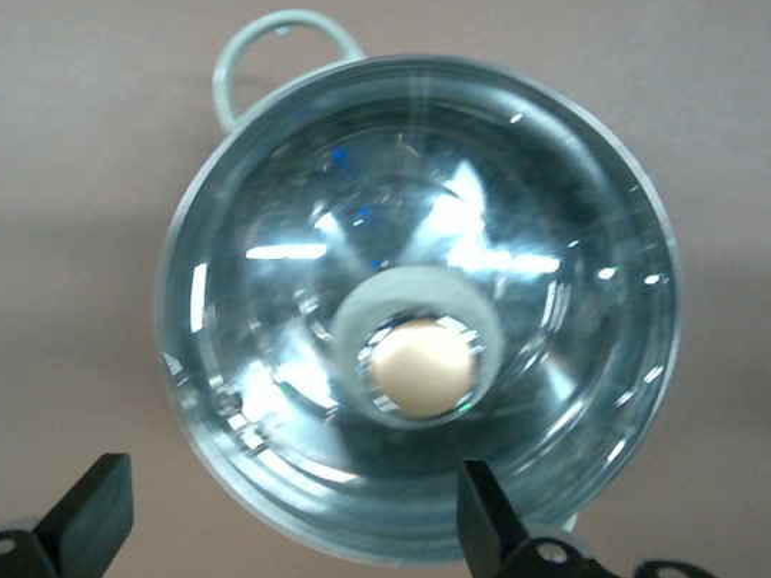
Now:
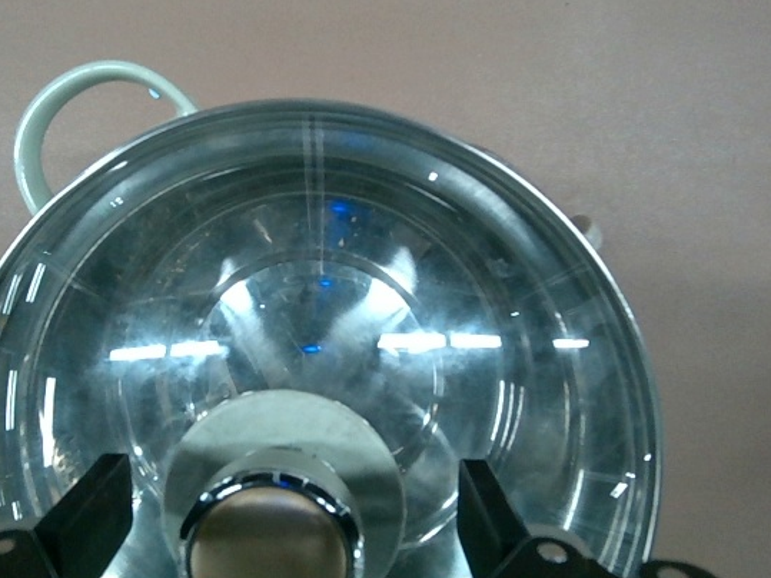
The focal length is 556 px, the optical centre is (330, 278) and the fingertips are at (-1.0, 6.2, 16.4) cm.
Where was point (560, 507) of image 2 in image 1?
[583, 397]
